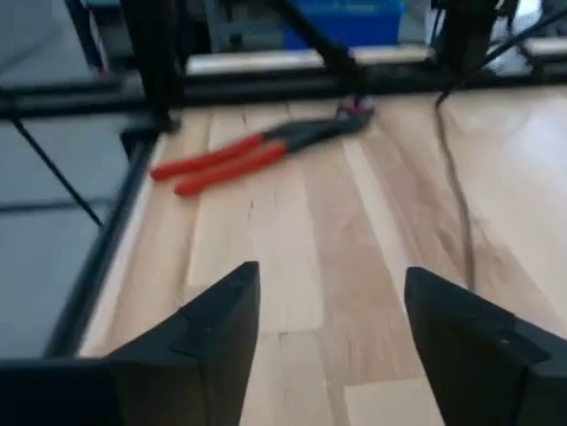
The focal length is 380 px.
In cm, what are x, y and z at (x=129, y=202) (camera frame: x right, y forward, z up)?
(-12.6, 31.7, 0.8)

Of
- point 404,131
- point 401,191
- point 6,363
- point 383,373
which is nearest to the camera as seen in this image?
point 6,363

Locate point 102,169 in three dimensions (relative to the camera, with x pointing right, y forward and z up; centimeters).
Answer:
(-82.1, 176.4, 19.6)

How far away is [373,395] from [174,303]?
127mm

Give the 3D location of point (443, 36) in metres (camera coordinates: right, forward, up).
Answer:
(0.186, 0.435, 0.205)

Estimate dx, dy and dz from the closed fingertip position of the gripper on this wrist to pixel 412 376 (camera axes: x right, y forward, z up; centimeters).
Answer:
(5.0, 8.1, -6.4)

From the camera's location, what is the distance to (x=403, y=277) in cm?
24.1

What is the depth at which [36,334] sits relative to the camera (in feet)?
3.653

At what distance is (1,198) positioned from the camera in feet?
5.391

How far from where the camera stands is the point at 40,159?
1.868m

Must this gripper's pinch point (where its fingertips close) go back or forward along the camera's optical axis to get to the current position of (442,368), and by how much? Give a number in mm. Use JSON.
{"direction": "back", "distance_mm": 28}

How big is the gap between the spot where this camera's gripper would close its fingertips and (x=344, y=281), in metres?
0.136

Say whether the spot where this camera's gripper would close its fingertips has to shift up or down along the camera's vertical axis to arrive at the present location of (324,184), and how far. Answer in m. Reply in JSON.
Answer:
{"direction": "up", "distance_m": 0.044}

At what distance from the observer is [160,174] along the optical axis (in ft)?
1.101

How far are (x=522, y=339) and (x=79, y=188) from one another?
1.841m

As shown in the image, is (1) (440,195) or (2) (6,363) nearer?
(2) (6,363)

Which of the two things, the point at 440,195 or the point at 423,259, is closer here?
the point at 423,259

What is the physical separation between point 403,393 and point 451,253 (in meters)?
0.108

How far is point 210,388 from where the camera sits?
6.2 cm

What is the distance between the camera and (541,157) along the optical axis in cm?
33.7

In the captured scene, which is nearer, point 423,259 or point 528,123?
point 423,259

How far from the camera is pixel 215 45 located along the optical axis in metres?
2.244

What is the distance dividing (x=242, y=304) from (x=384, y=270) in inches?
7.15

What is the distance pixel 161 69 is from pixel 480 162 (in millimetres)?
339

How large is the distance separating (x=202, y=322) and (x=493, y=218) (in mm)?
270

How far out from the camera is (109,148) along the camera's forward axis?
6.270 ft

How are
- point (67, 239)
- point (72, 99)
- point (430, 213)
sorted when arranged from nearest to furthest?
point (430, 213)
point (72, 99)
point (67, 239)
